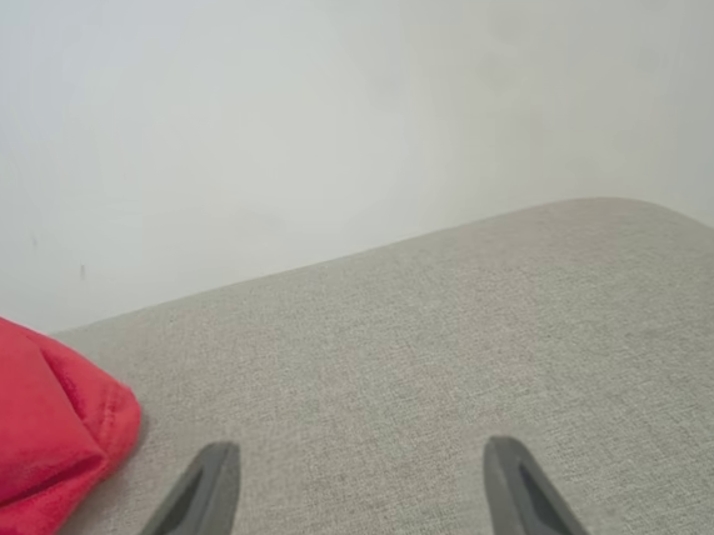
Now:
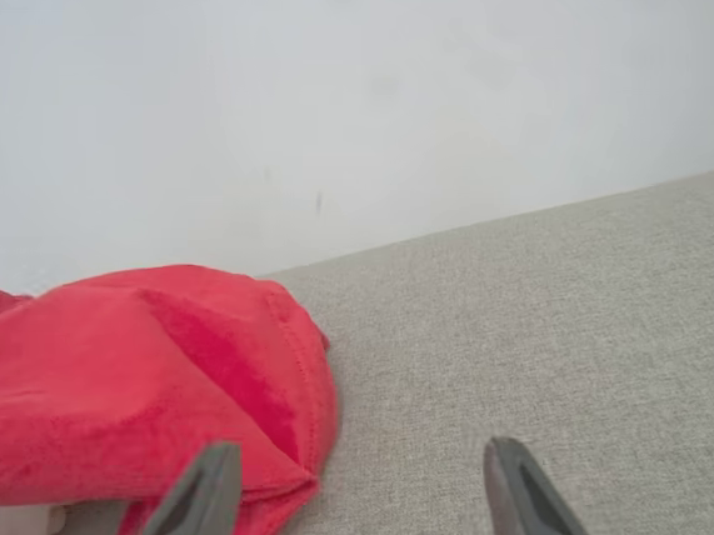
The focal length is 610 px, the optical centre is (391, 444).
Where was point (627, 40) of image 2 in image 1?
[349, 122]
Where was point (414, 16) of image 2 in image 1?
[153, 98]
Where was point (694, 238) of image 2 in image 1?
[379, 297]
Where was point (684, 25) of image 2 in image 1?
[395, 109]
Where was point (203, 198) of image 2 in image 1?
out of view
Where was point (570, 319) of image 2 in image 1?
[265, 374]
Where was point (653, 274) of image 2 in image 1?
[339, 330]
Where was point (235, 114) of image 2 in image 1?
out of view
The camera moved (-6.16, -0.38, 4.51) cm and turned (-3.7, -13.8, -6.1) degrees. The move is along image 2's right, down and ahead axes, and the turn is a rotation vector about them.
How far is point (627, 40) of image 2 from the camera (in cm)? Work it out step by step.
Same point in image 1: (349, 122)
Lens distortion: too large to triangulate
Depth by eye ≈ 47.0 cm
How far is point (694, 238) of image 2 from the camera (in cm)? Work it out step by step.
Same point in image 1: (379, 297)
Lens distortion: small
Without the rotation = (379, 297) rotated by (3.7, 13.8, 6.1) degrees = (548, 257)
Disparity in x = 548 − 694 = -146 px
Pixels from centre = 548 − 391 = 157 px
Depth = (focal length × move right − pixels from centre × move ahead) / disparity = (610 × (-6.16) − 157 × 4.51) / (-146) = (-3757.6 − 708.07) / (-146) = -4465.67 / (-146) = 30.6 cm
